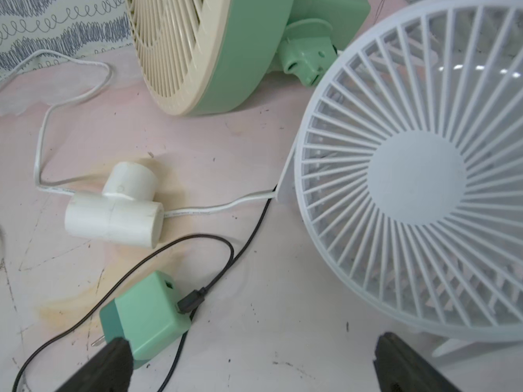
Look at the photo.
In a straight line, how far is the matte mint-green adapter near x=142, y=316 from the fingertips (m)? 0.099
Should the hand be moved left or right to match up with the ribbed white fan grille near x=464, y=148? right
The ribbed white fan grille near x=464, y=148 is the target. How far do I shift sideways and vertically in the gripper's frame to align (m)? right by 0.082, then up by 0.059
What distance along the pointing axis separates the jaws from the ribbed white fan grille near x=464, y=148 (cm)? 3.8
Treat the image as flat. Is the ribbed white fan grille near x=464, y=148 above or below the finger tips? above
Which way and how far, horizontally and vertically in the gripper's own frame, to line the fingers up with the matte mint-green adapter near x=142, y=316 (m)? left by 0.068, then down by 0.047
